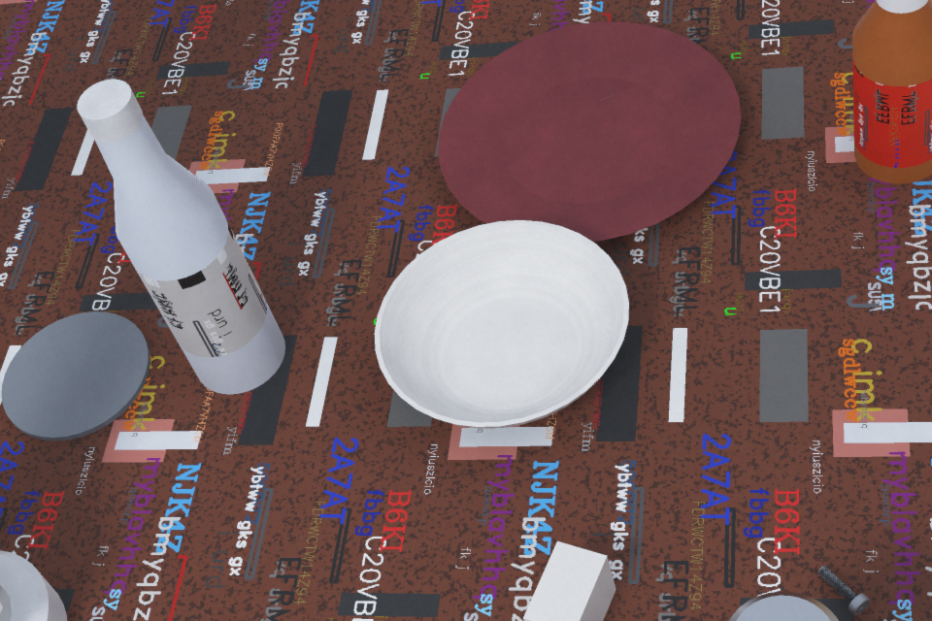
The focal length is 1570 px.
Give me the depth of the coaster at pixel (76,375).
a: 0.17 metres
b: 1.02 metres
c: 0.56 metres
d: 0.30 metres
b: 1.02 metres
Measure the spot at (855,7) to the bottle at pixel (183,248), straight line.
a: 0.74 metres
b: 1.08 metres
c: 0.51 metres
c: 0.51 metres
Which is farther away in this picture, the plate at pixel (590,129) or the bottle at pixel (183,248)?
a: the plate
b: the bottle
a: the plate
The bowl at pixel (502,324) — depth?
a: 1.51 metres
b: 0.63 metres
c: 0.41 metres
d: 0.97 metres
d: 0.97 metres
Compute the norm of the vector from the bowl at pixel (502,324) to the plate at pixel (590,129).
a: 0.30 metres
b: 0.17 metres
b: 0.17 metres
Length of the straight line joining the spot at (449,0) and the coaster at pixel (76,375)?
a: 0.20 metres
b: 0.40 metres
c: 0.28 metres
b: 0.40 metres
